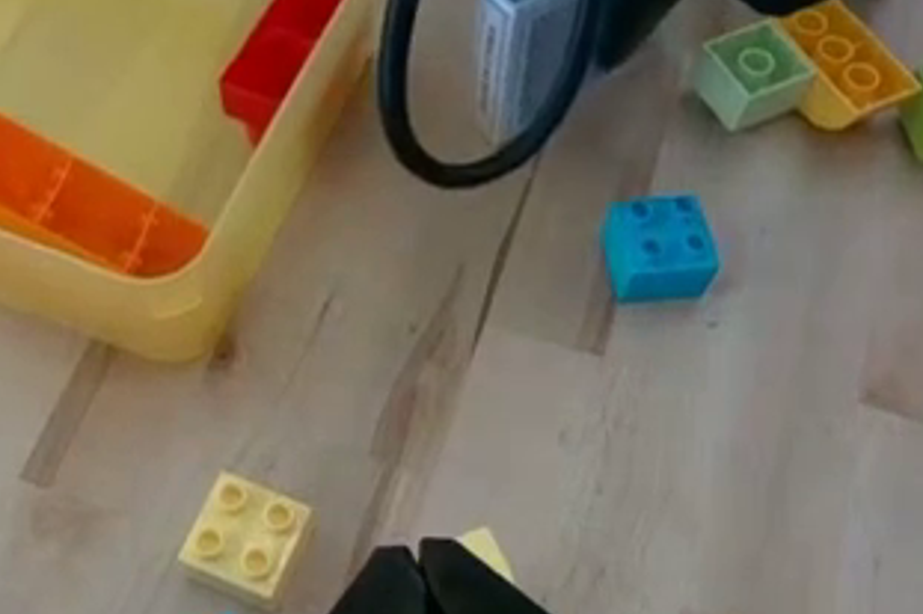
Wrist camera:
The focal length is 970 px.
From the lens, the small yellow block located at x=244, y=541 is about 0.294 m away.
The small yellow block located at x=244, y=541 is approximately 0.033 m in width.
